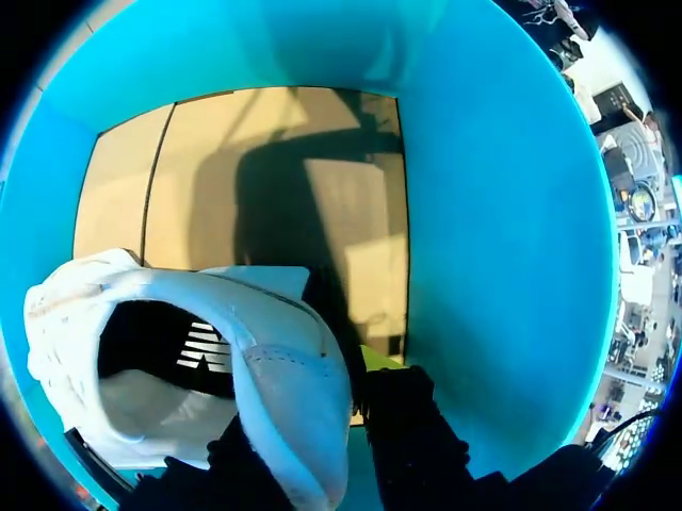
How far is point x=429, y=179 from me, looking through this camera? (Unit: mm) 126 mm.
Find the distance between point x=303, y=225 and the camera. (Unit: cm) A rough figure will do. 15 cm.
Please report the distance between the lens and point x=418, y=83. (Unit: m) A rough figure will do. 0.12 m.
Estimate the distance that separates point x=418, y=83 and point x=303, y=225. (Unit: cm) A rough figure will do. 14 cm.
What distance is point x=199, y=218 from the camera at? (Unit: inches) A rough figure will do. 5 in.
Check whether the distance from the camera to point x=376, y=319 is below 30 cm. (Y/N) Y.
